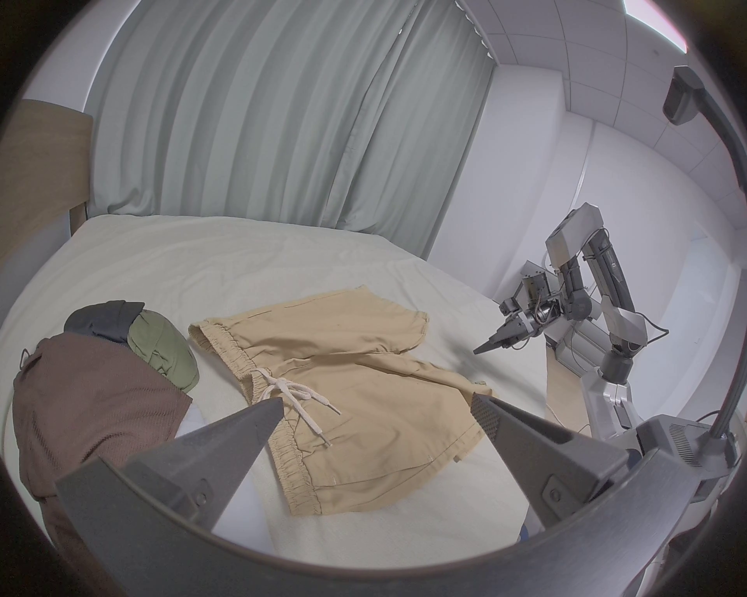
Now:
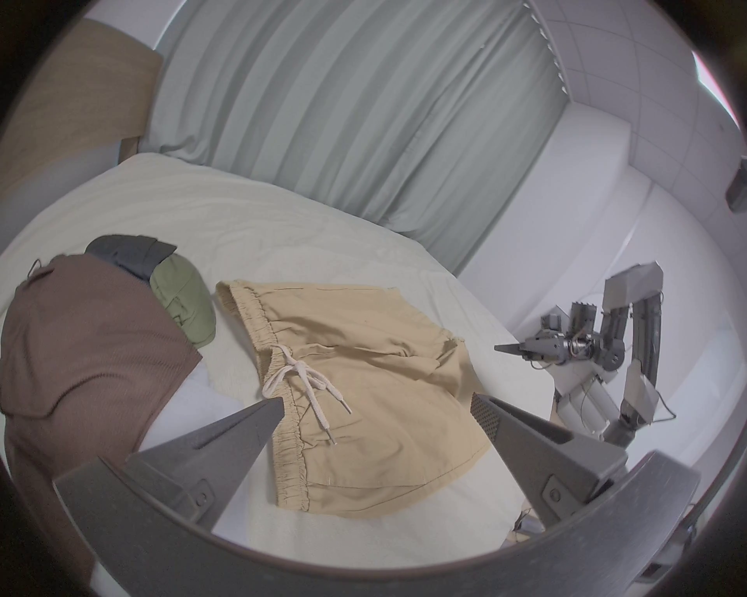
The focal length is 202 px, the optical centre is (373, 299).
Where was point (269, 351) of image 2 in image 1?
[249, 377]
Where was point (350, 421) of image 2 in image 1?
[341, 421]
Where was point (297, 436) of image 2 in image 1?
[294, 447]
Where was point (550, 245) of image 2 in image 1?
[507, 206]
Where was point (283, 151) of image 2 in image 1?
[226, 181]
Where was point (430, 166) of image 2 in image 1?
[373, 160]
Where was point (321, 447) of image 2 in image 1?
[319, 451]
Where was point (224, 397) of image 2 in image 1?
hidden
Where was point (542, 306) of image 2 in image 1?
[515, 263]
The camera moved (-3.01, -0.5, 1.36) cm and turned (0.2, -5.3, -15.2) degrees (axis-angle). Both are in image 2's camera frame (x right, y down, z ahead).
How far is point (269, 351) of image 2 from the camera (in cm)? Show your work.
Match in image 1: (249, 377)
Lens distortion: too large to triangulate
Depth by eye ≈ 21.8 cm
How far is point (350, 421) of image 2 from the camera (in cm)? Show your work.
Match in image 1: (341, 421)
Lens distortion: too large to triangulate
Depth by eye ≈ 21.7 cm
